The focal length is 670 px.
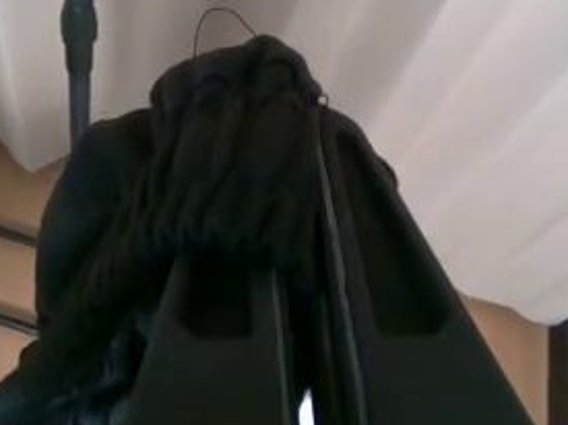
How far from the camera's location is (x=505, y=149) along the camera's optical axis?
1025mm

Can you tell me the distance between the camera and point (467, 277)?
143.7cm

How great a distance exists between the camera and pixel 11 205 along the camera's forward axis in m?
1.351

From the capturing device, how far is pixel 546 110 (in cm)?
93.0

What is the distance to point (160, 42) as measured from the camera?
0.975 m

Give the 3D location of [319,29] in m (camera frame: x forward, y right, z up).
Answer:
(0.893, 0.046, 0.246)

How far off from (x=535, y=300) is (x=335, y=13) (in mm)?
848

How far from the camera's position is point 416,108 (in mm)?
977

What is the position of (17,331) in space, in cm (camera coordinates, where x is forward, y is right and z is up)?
(124.7, -49.8, -22.1)

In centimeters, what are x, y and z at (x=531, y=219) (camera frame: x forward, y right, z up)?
(118.2, 41.9, -0.9)

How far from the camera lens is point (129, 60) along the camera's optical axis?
3.244ft

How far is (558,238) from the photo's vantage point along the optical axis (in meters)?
1.218

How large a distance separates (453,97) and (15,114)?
2.489ft

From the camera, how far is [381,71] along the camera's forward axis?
92.4cm

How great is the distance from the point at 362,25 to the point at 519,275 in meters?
0.703
